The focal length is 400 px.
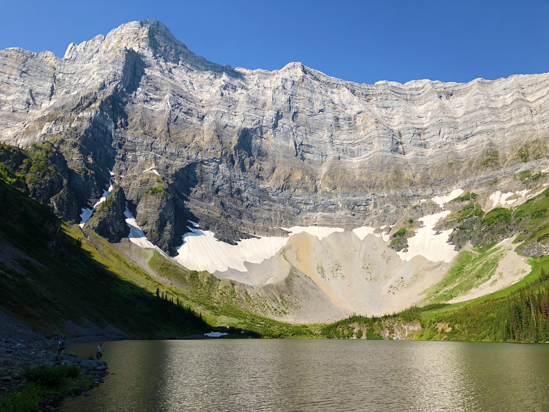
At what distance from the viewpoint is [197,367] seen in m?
70.9

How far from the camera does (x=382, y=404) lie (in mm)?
44375

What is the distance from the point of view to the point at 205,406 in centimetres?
4222

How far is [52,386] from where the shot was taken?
4219 cm

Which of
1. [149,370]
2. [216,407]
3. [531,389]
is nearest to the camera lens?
[216,407]

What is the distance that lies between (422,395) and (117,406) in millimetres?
35857

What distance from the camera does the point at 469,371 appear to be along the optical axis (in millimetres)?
68562

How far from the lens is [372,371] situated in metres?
68.9

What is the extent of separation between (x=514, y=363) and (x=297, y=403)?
54.8 m

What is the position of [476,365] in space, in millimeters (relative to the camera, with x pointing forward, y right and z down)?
(76188, 38040, 30113)

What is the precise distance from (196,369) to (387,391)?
3252 cm

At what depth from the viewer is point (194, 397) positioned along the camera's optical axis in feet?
152

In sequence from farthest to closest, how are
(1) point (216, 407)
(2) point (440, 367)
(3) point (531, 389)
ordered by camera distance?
(2) point (440, 367)
(3) point (531, 389)
(1) point (216, 407)

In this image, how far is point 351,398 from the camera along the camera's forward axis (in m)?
46.6

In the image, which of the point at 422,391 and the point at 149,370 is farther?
the point at 149,370

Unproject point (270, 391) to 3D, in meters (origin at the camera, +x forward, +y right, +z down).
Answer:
(50.69, -0.49, 23.24)

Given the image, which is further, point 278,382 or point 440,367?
point 440,367

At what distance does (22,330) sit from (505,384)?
255ft

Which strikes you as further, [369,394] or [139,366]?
[139,366]

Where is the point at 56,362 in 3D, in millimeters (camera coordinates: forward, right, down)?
(50406, -27163, 19467)

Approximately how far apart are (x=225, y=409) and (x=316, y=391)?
1441cm

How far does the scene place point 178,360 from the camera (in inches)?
3145

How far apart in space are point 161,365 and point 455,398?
1845 inches
